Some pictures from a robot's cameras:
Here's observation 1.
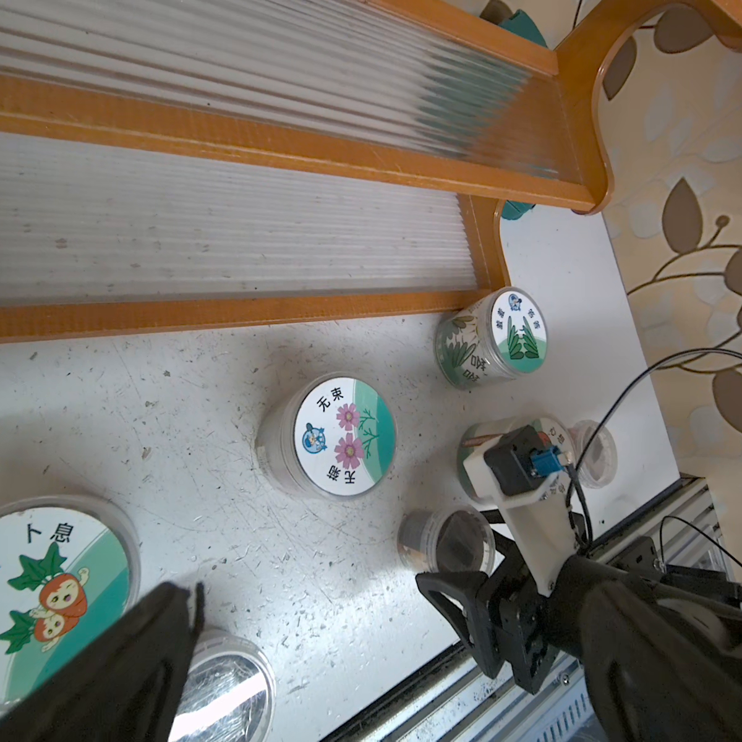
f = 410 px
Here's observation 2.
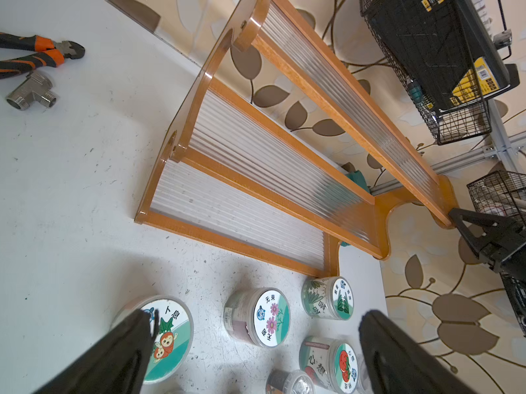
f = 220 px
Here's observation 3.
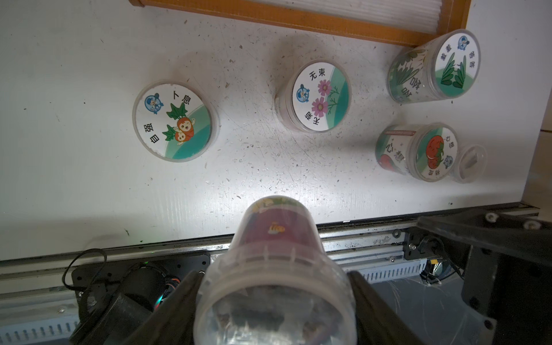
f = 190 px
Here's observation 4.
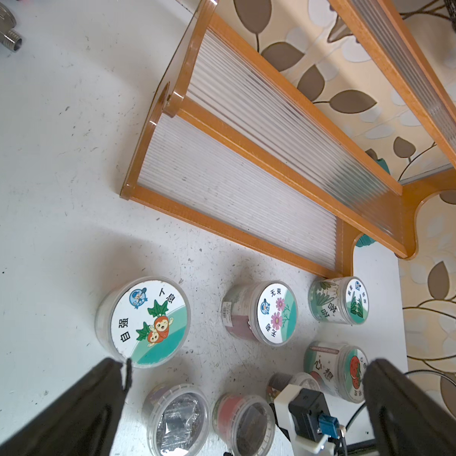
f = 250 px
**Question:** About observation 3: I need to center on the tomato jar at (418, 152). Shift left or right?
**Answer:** For the tomato jar at (418, 152), it's right.

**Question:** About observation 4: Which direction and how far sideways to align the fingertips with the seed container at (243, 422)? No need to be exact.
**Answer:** My estimate is 4 millimeters to the left.

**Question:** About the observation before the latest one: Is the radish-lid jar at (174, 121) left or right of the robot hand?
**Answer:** Left!

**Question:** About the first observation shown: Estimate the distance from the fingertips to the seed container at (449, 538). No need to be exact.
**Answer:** Close to 270 millimeters.

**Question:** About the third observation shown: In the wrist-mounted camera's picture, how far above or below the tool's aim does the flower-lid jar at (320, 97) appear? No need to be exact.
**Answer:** I'd say 58 millimeters up.

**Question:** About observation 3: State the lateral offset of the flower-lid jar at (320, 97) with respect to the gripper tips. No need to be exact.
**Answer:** About 55 millimeters to the right, I think.

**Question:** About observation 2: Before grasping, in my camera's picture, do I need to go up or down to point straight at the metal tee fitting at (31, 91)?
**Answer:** I'd say up.

